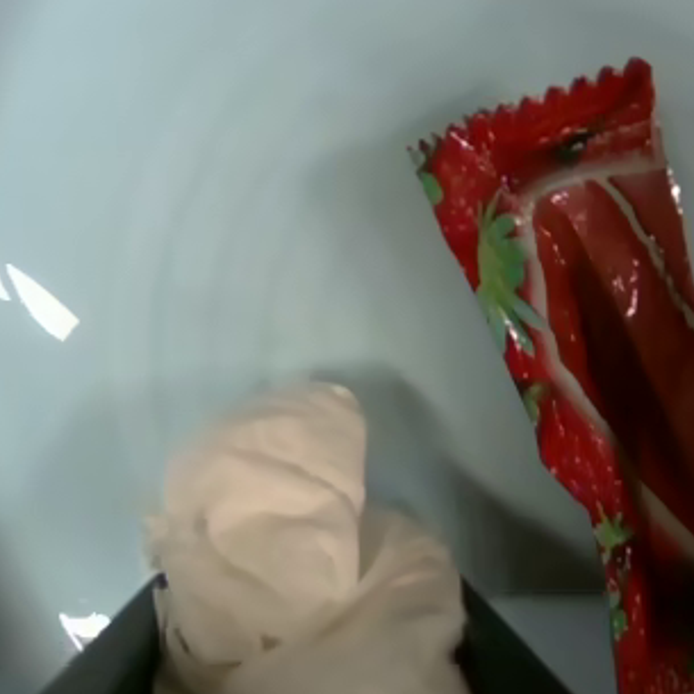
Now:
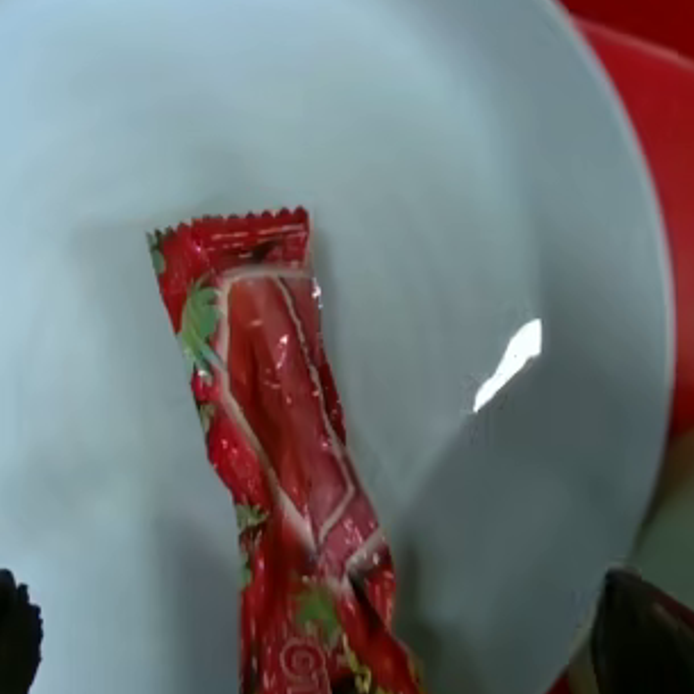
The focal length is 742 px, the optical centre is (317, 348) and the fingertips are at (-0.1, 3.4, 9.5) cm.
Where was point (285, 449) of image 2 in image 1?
[650, 432]
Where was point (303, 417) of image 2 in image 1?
[679, 385]
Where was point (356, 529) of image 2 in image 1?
out of view
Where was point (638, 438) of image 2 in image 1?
out of view
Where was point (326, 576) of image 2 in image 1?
out of view
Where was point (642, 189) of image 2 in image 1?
out of view
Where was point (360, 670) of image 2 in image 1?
out of view
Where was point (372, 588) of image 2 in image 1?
out of view
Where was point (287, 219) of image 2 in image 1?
[614, 85]
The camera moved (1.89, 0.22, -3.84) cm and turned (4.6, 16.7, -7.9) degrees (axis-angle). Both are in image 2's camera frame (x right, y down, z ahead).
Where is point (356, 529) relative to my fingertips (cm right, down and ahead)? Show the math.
Match in image 1: out of view, so can't triangulate
Depth by eye ≈ 13.2 cm
Right of the camera = (x - centre x) × depth / focal length = (356 - 317) × 13.2 / 742 = 0.7 cm
Down from the camera = (y - centre y) × depth / focal length = (529 - 348) × 13.2 / 742 = 3.2 cm
From the fingertips = (right, down, depth) - fingertips = (0.7, 3.2, 13.2) - (-0.1, 3.4, 9.5) = (0.8, -0.2, 3.7) cm
Between the fingers? no
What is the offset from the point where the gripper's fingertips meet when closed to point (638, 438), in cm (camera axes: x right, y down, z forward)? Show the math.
Match in image 1: out of view, so can't triangulate
Depth by eye ≈ 16.0 cm
Right of the camera = (x - centre x) × depth / focal length = (638 - 317) × 16.0 / 742 = 6.9 cm
Down from the camera = (y - centre y) × depth / focal length = (438 - 348) × 16.0 / 742 = 1.9 cm
From the fingertips = (right, down, depth) - fingertips = (6.9, 1.9, 16.0) - (-0.1, 3.4, 9.5) = (7.0, -1.5, 6.5) cm
Between the fingers? no
